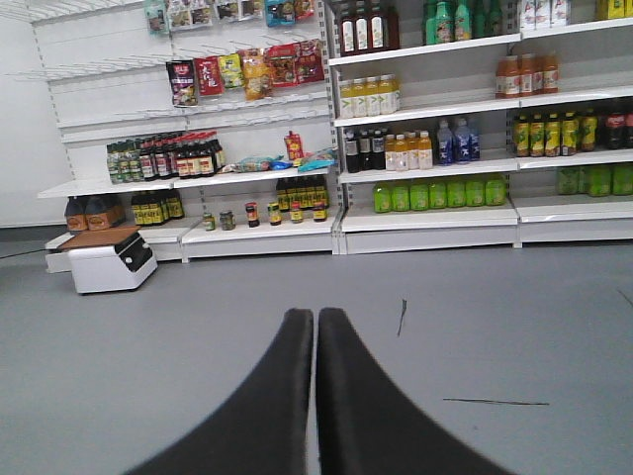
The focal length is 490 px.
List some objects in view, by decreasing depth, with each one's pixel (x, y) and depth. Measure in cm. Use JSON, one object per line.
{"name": "white shelf", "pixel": [88, 187], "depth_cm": 301.9}
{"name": "small jar", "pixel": [209, 224], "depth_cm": 283.7}
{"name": "red snack bag", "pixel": [209, 77], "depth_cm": 280.4}
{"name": "small jar", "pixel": [226, 218], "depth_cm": 276.2}
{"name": "small jar", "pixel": [296, 214], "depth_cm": 274.8}
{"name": "small jar", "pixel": [275, 217], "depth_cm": 274.5}
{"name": "small jar", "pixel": [251, 209], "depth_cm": 274.2}
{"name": "small jar", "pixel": [319, 212], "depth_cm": 272.0}
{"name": "white shelf", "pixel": [357, 219], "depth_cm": 268.7}
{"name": "white shelf", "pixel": [233, 177], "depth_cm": 265.8}
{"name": "white shelf", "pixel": [495, 160], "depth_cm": 246.5}
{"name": "white shelf", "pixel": [549, 208], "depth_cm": 245.8}
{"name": "green bottle", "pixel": [480, 14], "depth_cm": 239.1}
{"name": "white shelf", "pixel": [448, 109], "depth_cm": 237.8}
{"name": "orange bottle", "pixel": [550, 63], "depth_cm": 234.8}
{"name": "green bottle", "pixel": [430, 21], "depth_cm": 228.3}
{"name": "white shelf", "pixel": [619, 155], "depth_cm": 227.0}
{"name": "green bottle", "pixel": [463, 18], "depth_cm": 222.6}
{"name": "white shelf", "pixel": [512, 38], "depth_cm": 222.6}
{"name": "white shelf", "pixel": [626, 22], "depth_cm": 210.6}

